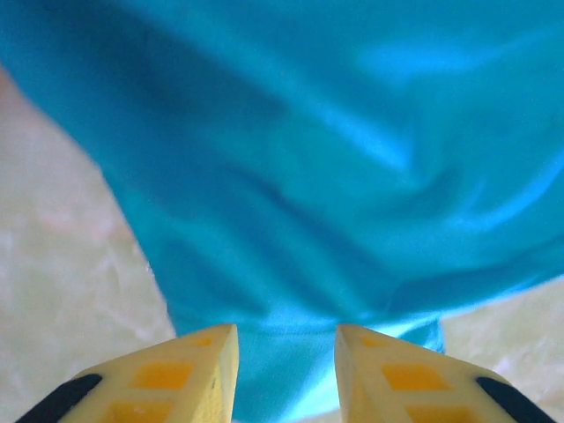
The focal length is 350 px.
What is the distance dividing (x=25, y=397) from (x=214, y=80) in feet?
0.68

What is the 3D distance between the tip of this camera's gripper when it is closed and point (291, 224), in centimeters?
8.3

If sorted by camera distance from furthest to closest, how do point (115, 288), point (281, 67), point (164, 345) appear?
1. point (115, 288)
2. point (281, 67)
3. point (164, 345)

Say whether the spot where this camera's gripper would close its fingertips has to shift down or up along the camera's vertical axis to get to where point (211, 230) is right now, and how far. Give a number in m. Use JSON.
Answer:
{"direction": "up", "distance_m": 0.020}

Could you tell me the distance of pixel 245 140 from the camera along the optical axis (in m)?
0.16

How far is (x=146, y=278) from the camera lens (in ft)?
0.59

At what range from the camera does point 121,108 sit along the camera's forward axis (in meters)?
0.15

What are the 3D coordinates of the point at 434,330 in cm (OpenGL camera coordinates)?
(9.3, -7.2, -20.8)

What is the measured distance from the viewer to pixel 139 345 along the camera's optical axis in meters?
0.20

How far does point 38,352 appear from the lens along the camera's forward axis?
189mm

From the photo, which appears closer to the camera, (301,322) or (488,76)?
(488,76)

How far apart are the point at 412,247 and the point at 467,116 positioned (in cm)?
7.1

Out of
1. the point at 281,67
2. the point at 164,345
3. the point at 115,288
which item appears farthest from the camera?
the point at 115,288

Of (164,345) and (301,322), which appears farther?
(301,322)

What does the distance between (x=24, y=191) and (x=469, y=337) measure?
0.26 m

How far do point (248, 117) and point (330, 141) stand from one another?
39mm

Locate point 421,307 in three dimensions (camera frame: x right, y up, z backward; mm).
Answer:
(79, -54, -194)

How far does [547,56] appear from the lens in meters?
0.16

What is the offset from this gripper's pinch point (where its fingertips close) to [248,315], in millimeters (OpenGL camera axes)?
(-19, -26, -90)

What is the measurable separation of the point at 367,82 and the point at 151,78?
95 millimetres

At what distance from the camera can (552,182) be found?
0.587 feet

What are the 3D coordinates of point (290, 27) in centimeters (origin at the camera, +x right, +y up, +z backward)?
(0.3, 7.6, -14.3)

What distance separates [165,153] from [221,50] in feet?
0.17

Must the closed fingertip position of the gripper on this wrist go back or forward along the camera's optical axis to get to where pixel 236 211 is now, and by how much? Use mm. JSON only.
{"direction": "forward", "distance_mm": 74}

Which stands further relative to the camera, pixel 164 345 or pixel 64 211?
pixel 64 211

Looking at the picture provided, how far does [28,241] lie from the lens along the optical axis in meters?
0.17

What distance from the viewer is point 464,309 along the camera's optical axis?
198 mm
